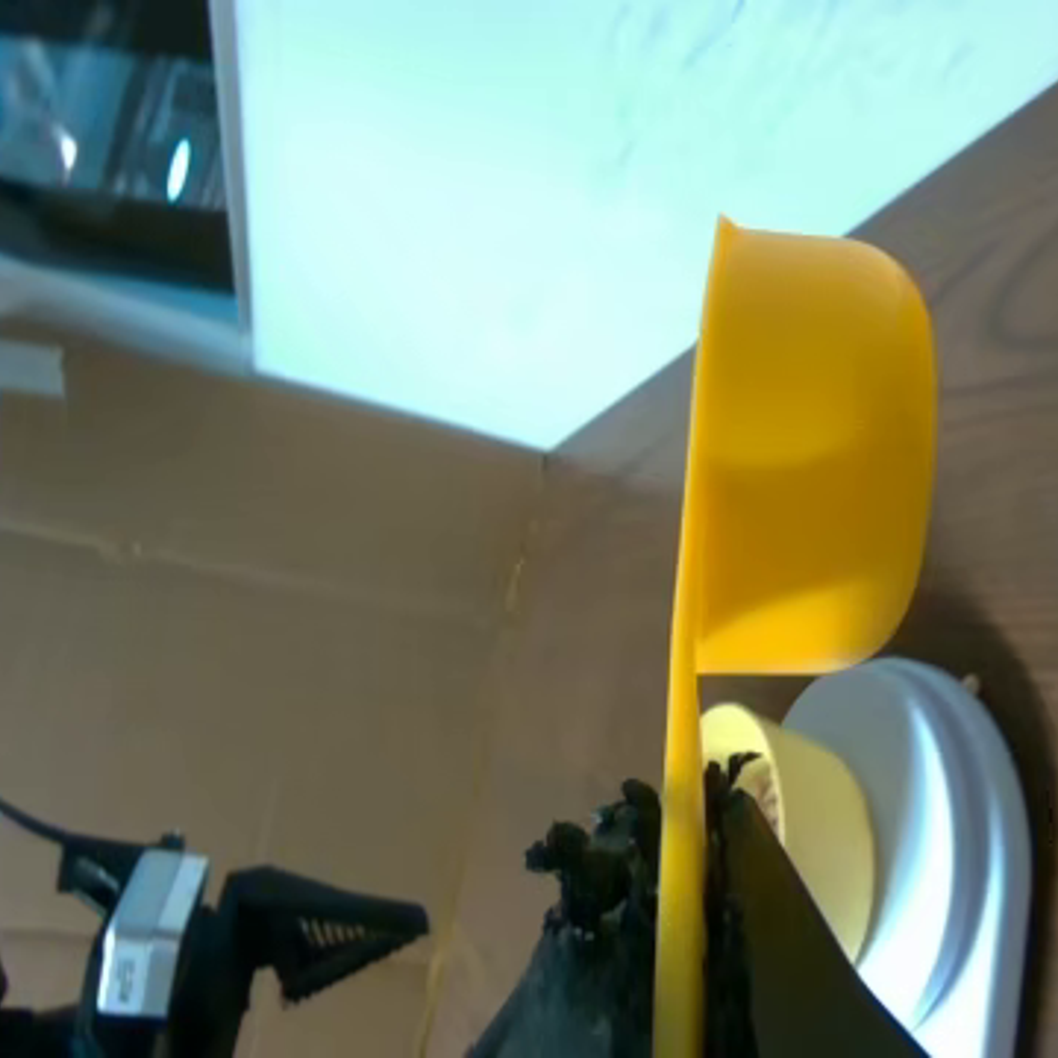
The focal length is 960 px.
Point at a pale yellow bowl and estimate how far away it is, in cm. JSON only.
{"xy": [800, 783], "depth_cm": 33.5}
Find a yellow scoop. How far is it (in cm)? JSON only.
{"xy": [815, 365], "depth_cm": 11.0}
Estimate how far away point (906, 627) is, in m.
0.424
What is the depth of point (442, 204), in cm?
63.6
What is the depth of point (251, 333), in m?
0.980
